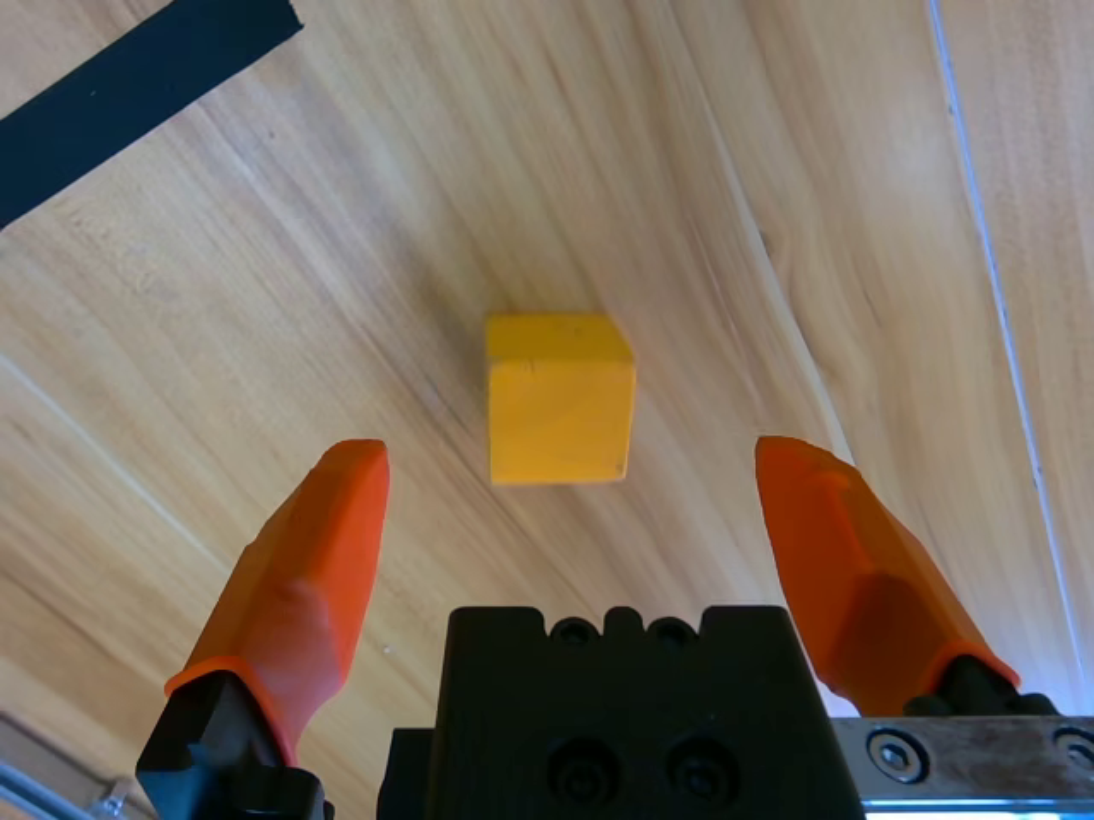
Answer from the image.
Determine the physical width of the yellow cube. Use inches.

approximately 1.5 inches

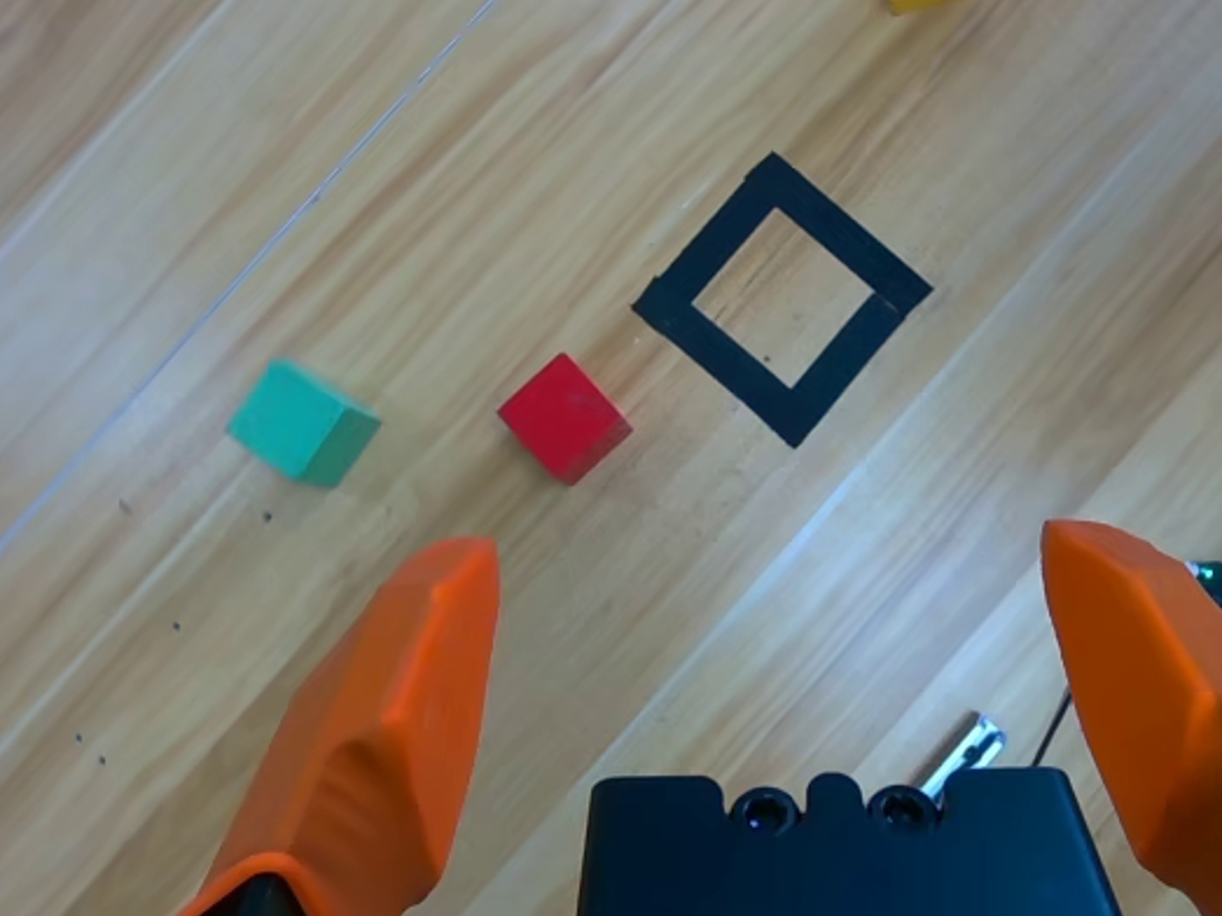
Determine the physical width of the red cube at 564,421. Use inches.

approximately 1.8 inches

